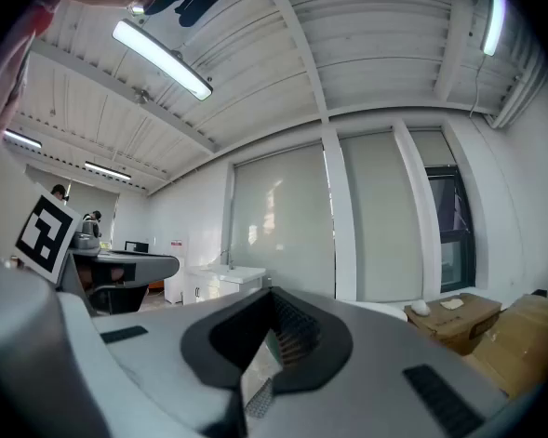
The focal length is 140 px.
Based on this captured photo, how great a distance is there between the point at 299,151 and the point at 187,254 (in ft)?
8.674

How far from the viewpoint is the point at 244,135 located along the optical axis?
2077 millimetres

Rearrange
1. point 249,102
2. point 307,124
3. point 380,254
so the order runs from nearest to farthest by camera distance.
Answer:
point 380,254, point 249,102, point 307,124

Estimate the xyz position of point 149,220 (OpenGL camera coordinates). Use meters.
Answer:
(-4.005, -0.071, -3.645)

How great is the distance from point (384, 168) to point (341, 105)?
95.5 cm

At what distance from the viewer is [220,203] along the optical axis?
7.264 ft

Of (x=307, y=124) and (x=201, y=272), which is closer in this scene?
(x=201, y=272)

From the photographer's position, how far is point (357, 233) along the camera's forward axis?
4.753ft

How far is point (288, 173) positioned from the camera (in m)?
1.961

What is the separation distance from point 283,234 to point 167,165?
124.30 inches

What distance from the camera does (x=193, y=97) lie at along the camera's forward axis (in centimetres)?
135.1

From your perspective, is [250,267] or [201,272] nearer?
[201,272]

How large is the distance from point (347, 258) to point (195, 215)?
2.535m

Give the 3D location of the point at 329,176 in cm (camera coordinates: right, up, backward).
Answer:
(66.7, 50.8, -158.7)

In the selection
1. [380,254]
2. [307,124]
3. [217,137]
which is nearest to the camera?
[380,254]

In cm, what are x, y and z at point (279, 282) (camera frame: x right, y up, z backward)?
(7.3, -80.7, -171.6)

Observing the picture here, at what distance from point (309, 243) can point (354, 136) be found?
1.583 m

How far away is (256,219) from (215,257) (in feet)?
2.825

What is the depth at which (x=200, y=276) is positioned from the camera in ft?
4.787

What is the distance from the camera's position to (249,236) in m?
2.028

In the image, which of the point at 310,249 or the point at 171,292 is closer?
the point at 310,249

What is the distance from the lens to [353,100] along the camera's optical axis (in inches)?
53.00

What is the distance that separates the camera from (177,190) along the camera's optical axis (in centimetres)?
303.0
